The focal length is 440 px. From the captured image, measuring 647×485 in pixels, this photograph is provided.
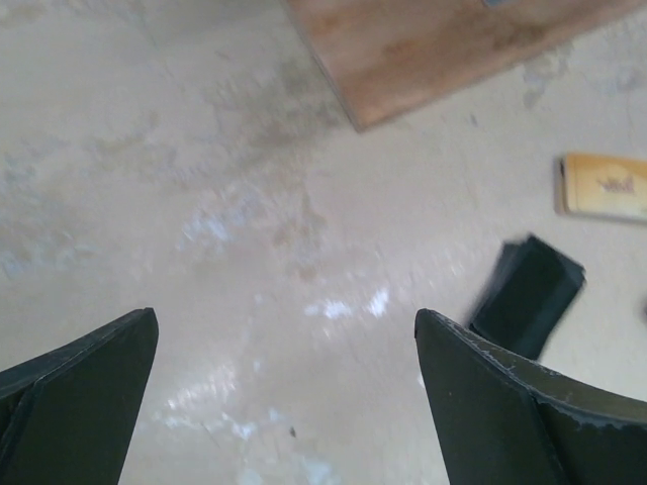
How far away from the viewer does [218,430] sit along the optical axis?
321 mm

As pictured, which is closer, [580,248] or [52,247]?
[52,247]

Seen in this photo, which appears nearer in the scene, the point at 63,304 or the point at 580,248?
the point at 63,304

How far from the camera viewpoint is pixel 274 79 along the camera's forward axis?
0.401m

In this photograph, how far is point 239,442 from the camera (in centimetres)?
32.0

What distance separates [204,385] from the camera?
0.329m

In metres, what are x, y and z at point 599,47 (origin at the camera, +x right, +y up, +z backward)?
(0.271, 0.191, -0.435)

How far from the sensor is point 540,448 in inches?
2.80

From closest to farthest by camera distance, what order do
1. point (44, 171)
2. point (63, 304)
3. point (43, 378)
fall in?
point (43, 378)
point (63, 304)
point (44, 171)

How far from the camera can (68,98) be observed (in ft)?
1.249

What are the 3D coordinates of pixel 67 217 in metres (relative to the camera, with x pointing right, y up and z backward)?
(-0.215, 0.021, -0.353)

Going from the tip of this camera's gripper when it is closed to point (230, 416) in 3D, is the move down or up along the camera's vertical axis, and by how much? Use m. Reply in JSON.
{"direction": "down", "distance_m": 0.106}

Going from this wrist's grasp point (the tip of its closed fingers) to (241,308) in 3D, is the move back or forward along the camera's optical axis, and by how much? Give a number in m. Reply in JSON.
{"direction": "forward", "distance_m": 0.198}

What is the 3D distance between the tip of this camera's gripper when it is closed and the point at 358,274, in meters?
0.216

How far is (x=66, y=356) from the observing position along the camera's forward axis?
9.5 centimetres

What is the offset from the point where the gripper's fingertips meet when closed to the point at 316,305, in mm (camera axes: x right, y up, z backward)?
(8, -25, -203)

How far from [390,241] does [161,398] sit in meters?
0.220

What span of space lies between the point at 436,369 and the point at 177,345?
10.22 inches

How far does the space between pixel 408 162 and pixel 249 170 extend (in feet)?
0.462

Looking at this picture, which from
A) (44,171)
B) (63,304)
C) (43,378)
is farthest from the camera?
(44,171)

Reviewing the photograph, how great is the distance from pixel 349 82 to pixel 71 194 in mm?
260

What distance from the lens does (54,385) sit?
84 millimetres

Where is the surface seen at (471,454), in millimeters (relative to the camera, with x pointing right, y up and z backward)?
(34, -48, -100)

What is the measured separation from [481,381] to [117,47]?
1.425ft

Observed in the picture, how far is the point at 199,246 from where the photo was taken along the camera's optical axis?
356 millimetres

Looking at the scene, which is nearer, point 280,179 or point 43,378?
point 43,378

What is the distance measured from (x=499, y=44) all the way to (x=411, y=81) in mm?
96
